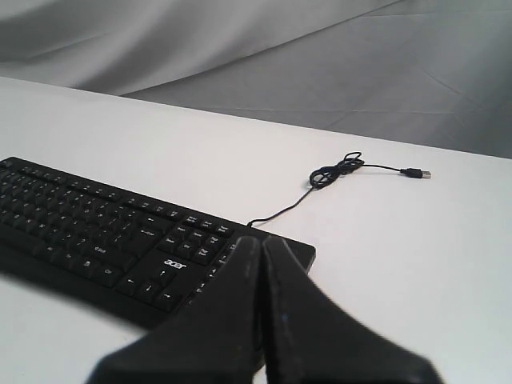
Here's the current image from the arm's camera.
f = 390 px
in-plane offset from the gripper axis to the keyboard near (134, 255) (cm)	left: 11.4; down: 12.8
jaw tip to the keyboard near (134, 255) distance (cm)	28.4
